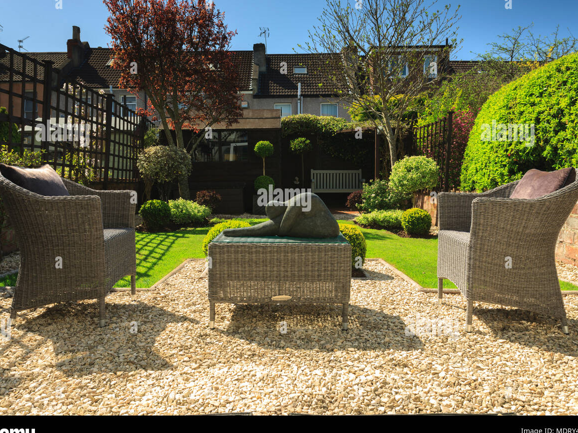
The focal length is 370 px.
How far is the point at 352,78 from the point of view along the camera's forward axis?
10642 millimetres

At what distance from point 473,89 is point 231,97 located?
857cm

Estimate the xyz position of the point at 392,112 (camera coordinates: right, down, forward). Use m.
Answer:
(2.97, -2.98, 10.76)

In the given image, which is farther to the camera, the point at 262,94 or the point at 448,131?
the point at 262,94

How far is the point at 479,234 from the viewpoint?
269 cm

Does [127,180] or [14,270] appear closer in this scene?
[14,270]

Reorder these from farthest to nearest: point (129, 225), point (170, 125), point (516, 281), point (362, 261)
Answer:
point (170, 125), point (362, 261), point (129, 225), point (516, 281)

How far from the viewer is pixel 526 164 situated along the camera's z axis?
542cm

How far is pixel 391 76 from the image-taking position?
10.7 metres

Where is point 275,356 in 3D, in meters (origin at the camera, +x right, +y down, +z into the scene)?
(-0.09, 0.86, 2.27)

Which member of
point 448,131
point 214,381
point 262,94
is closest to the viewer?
point 214,381

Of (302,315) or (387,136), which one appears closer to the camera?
(302,315)

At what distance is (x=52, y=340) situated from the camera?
246 cm

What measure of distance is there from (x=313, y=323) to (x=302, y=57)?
2066 centimetres

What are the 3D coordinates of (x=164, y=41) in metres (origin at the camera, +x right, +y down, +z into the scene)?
(-3.23, -4.53, 9.65)

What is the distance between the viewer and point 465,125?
29.0 ft

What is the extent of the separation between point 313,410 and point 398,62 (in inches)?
409

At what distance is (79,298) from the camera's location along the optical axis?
271cm

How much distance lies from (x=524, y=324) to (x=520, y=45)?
1631 cm

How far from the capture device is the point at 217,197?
34.1 ft

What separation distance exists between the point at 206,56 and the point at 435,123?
6.38 metres

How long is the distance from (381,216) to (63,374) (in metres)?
7.45

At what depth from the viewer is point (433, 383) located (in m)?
1.97
